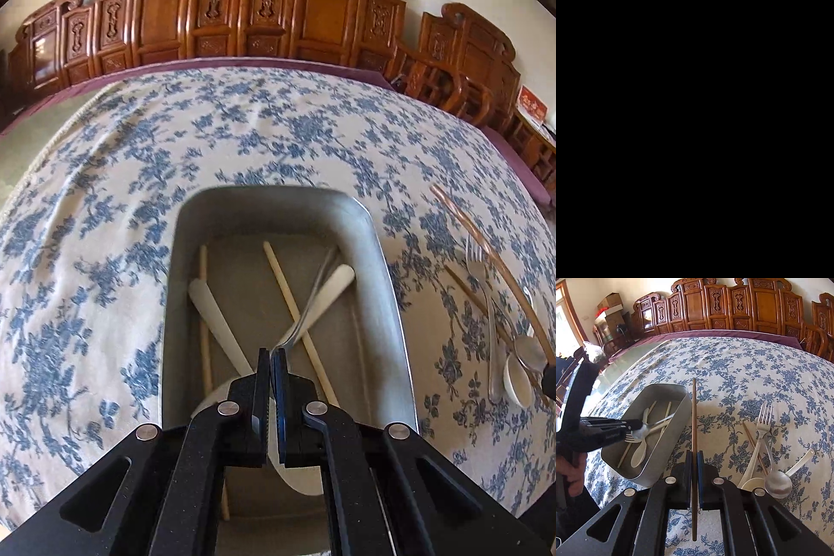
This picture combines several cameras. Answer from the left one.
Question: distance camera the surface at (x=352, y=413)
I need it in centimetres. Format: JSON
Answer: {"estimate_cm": 14.9}

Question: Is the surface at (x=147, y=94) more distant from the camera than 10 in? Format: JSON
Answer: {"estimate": true}

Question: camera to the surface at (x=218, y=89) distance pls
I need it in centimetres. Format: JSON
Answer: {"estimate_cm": 35.6}

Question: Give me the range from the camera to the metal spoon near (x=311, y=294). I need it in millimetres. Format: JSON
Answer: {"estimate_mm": 185}

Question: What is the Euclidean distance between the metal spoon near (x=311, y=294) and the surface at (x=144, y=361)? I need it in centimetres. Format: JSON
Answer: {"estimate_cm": 12.5}

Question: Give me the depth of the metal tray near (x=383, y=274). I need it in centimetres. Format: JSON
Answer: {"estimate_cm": 14.5}

